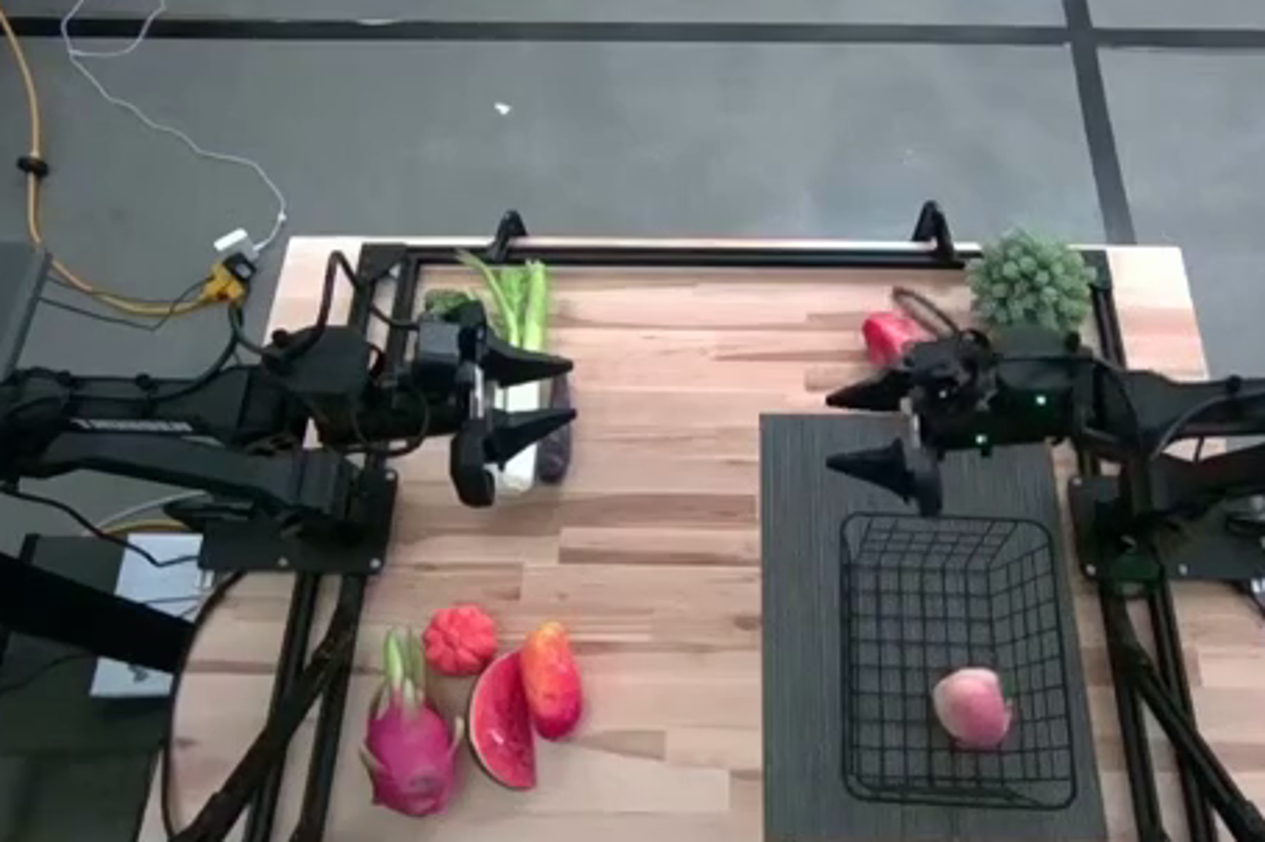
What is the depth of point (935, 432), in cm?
78.7
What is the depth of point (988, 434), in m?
0.782
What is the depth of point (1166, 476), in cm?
89.3
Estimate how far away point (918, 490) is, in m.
0.741
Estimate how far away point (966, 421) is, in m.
0.781
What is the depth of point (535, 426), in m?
0.750
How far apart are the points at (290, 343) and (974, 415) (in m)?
0.560
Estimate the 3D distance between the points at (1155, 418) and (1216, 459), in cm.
18.1
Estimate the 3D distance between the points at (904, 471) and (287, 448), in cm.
51.3
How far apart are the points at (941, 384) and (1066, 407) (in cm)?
10.6
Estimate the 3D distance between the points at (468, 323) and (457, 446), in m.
0.128
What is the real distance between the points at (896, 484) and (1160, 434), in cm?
22.2
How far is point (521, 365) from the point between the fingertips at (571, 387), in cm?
5.1
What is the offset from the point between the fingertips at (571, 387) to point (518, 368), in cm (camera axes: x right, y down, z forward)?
-4.9, -1.7, 1.1
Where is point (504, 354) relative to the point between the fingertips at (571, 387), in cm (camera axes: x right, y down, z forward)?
-5.8, -2.9, -0.3
